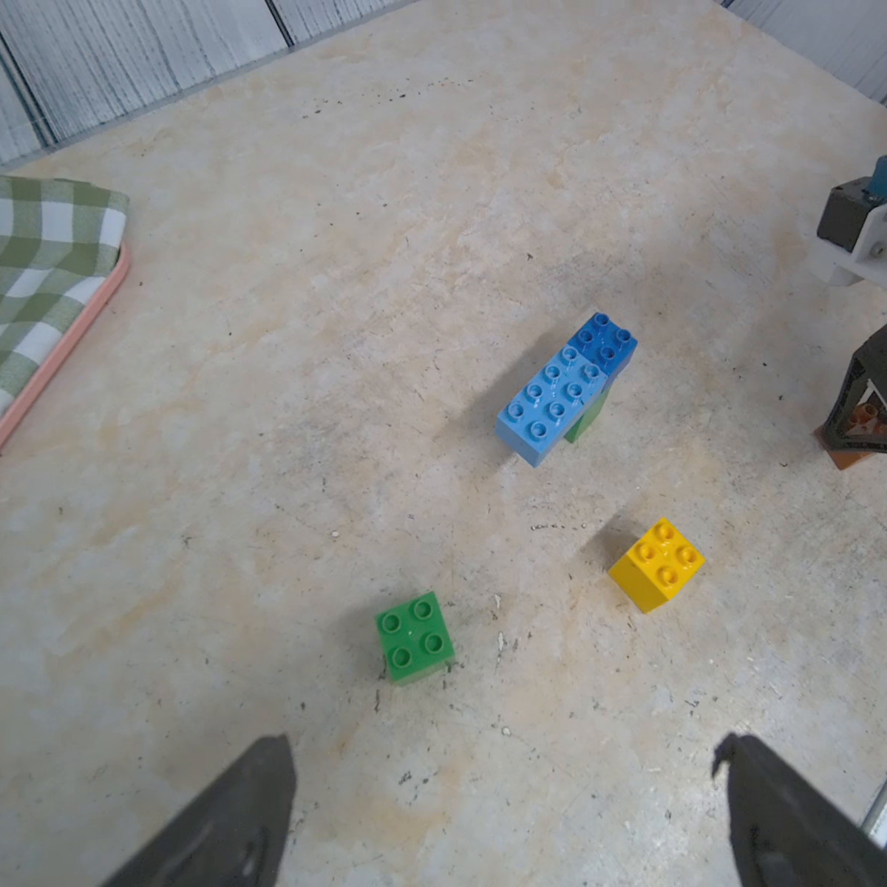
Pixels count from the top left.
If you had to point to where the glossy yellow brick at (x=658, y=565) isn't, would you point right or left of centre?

left

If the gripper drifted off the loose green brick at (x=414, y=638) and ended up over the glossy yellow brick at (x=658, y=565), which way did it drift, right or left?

right

